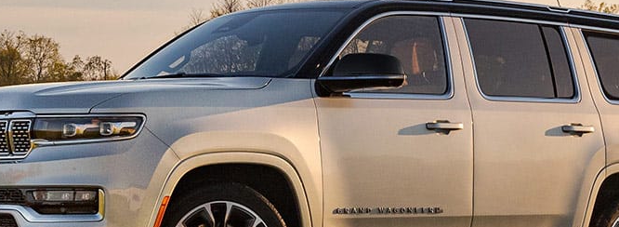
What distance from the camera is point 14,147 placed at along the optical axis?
6818 mm

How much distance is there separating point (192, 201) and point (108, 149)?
0.56 metres

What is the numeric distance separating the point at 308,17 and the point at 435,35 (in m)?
0.80

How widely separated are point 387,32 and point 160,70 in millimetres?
1469

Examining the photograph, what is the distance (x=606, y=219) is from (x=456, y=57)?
1702 millimetres

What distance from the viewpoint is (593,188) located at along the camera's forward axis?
8.62m

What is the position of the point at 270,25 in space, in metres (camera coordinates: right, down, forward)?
(-0.24, -0.55, 8.05)

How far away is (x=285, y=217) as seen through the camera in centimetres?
732

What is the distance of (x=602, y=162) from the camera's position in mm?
8648

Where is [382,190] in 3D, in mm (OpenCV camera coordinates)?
(427, 449, 7500)

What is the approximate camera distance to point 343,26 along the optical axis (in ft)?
25.1

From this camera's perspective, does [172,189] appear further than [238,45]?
No

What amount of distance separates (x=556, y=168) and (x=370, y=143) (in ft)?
5.19

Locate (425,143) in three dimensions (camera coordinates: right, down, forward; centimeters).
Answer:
(69, 18, 766)

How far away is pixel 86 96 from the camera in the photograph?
6.78m

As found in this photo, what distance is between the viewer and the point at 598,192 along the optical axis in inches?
342

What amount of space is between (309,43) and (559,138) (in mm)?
1887

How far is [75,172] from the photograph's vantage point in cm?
659

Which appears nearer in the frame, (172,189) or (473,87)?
(172,189)

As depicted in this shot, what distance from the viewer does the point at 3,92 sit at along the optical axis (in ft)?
23.3

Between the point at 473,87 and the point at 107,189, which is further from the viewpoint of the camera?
the point at 473,87
